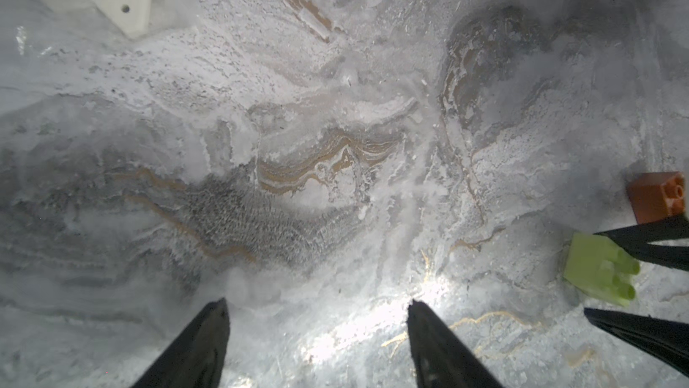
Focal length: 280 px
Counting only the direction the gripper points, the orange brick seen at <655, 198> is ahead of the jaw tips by 0.111 m.
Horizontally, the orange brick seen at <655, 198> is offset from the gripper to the right.
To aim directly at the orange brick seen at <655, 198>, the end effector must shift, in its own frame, down.
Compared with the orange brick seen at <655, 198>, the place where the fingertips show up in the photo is lower.
